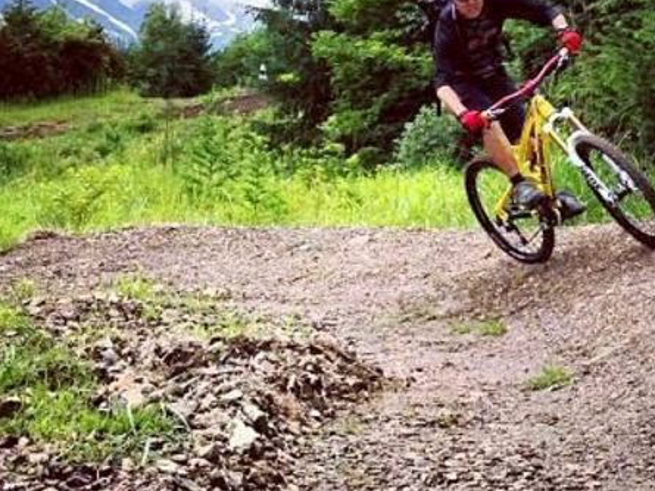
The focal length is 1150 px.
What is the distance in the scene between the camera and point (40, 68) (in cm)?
2574

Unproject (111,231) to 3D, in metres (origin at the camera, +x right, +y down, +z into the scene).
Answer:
(-1.93, -0.13, 10.25)

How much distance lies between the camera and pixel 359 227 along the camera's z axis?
9844 millimetres

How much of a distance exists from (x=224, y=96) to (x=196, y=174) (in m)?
12.1

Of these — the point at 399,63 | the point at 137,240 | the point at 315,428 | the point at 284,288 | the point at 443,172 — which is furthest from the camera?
the point at 399,63

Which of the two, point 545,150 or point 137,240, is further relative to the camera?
point 137,240

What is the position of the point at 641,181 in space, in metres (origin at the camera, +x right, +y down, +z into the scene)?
(1.75, -0.36, 6.36)

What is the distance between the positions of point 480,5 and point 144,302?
268cm

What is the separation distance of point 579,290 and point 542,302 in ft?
0.73

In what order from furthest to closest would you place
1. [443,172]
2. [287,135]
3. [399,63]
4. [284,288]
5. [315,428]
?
[287,135]
[399,63]
[443,172]
[284,288]
[315,428]

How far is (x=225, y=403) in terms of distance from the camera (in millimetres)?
4510

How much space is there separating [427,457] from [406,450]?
116 millimetres

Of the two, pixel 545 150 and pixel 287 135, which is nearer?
pixel 545 150

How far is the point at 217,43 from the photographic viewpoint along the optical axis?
36715 millimetres

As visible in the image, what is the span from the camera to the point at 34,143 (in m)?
17.6

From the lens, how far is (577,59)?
11.2m

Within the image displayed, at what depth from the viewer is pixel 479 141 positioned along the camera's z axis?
13.3m

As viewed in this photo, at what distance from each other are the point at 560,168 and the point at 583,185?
0.42 meters

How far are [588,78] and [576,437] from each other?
255 inches

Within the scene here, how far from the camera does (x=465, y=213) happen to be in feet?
32.8

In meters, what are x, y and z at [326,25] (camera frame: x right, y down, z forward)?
(-0.02, -3.27, 16.90)

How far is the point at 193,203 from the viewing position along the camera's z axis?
12.9 m

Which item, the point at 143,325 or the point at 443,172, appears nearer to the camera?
the point at 143,325
